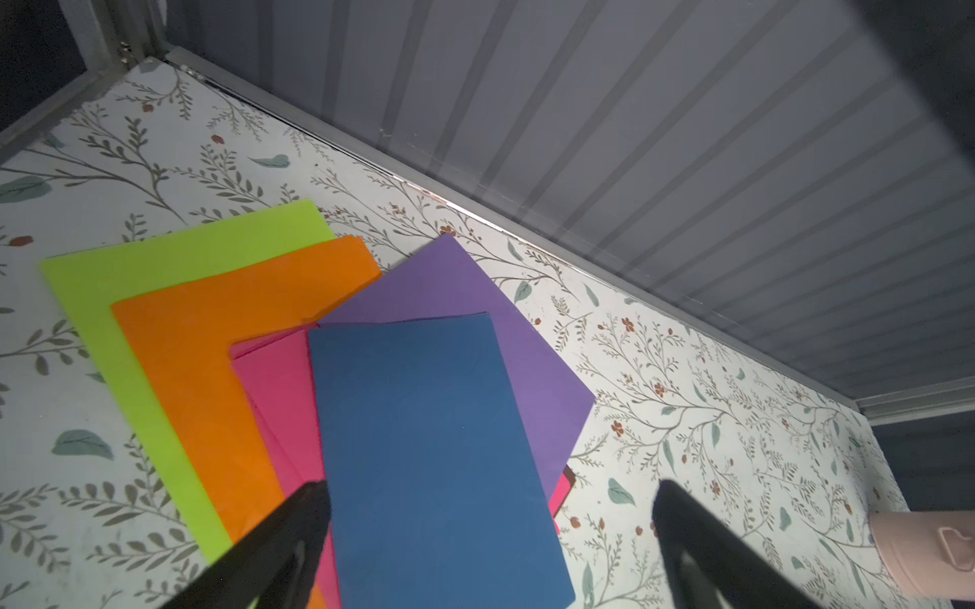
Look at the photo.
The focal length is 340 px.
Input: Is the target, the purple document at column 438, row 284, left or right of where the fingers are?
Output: Left.
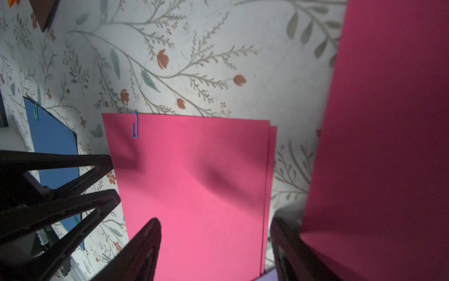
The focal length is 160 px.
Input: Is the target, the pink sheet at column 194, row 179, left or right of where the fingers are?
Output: Left.
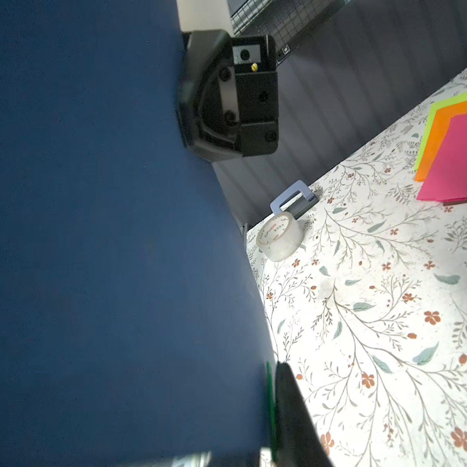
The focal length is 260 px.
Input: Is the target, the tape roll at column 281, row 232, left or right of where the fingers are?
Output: Right.
